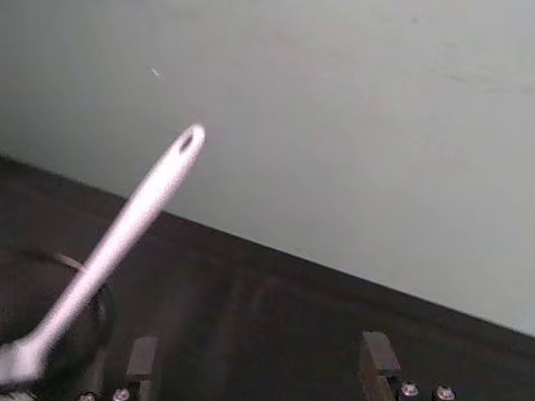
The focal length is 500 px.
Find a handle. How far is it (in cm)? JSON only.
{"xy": [171, 168], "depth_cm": 23.7}
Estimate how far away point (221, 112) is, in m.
0.79
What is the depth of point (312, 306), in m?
0.41
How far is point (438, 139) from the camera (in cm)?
69.4
